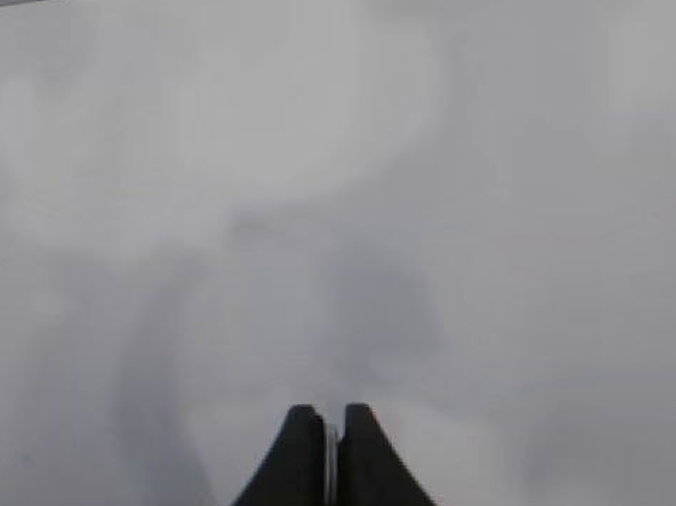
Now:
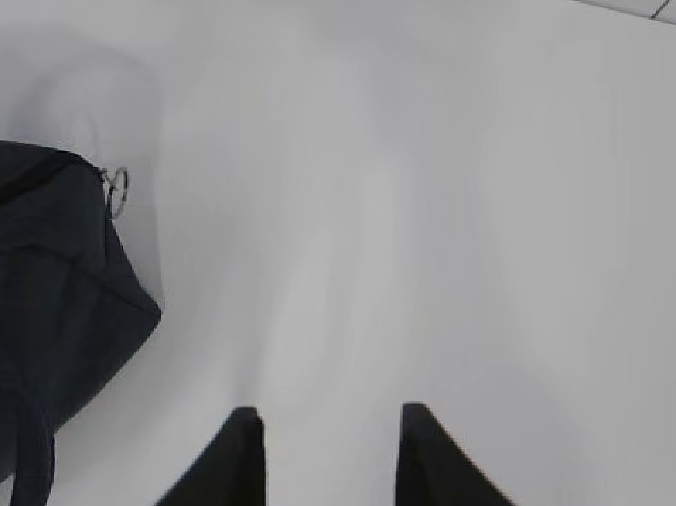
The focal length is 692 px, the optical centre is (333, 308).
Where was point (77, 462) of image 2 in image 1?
out of view
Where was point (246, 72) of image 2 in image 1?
[492, 215]
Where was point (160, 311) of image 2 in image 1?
out of view
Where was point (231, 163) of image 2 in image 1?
[502, 419]
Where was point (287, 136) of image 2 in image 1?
[621, 330]
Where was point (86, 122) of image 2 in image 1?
[199, 389]
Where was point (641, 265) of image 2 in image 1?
out of view
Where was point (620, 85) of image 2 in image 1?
out of view
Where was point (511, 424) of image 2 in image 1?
out of view
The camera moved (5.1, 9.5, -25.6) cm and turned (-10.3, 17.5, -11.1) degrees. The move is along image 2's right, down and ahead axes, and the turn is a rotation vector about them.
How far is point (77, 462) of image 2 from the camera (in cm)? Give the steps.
In image 1: out of view, so can't triangulate
Depth by eye: about 42.7 cm
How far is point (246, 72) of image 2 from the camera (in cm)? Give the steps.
In image 1: (492, 215)
Lens distortion: small
Without the rotation = (492, 215) rotated by (10.3, -17.5, 11.1) degrees = (308, 101)
Parallax in x = 308 - 246 = 62 px
Pixels from centre = 308 - 333 = -25 px
Depth = (focal length * move right - pixels from centre * move ahead) / parallax = (692 * 5.1 - (-25) * (-25.6)) / 62 = (3529.2 - 640) / 62 = 2889.2 / 62 = 46.6 cm
